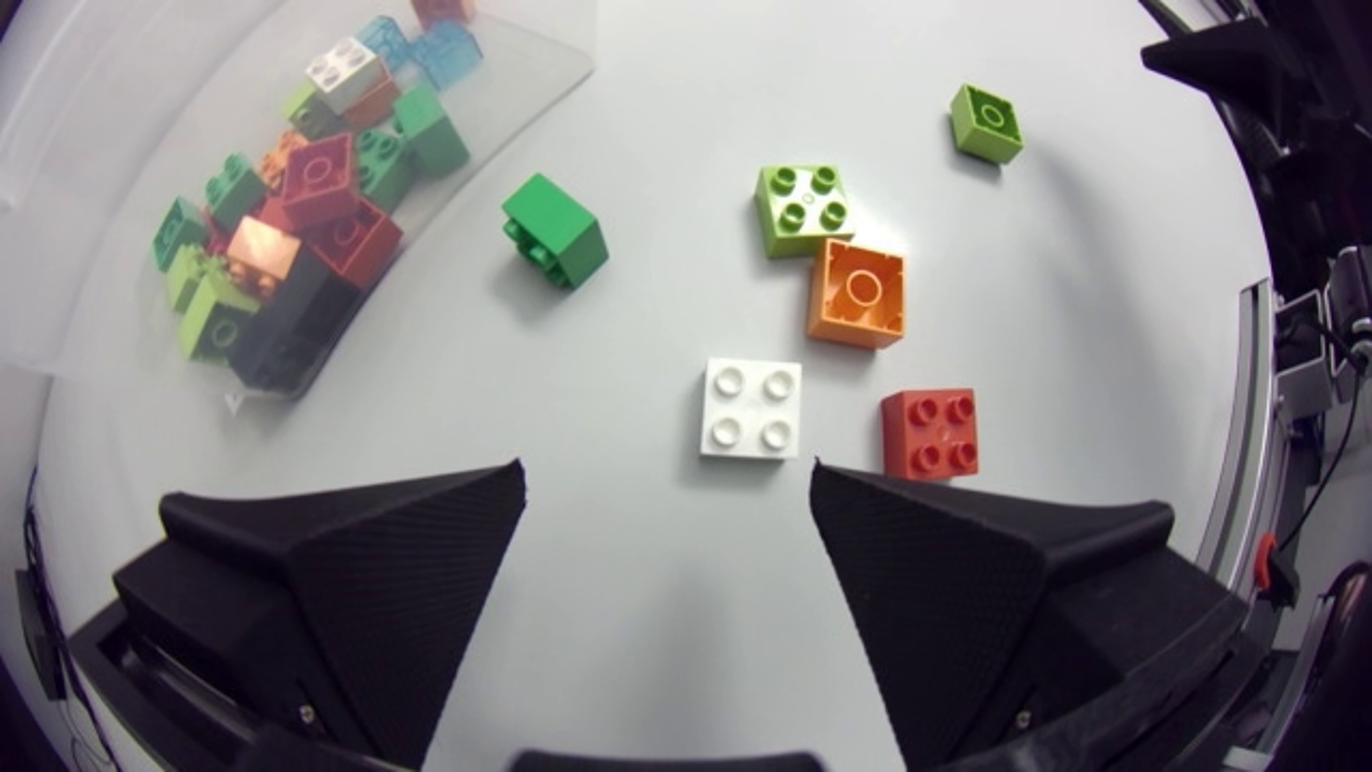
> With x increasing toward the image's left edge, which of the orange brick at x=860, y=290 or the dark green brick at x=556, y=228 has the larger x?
the dark green brick
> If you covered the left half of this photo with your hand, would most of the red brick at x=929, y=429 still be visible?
yes
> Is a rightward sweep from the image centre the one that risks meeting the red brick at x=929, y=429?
yes
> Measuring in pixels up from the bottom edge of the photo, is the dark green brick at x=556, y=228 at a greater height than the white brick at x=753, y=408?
yes
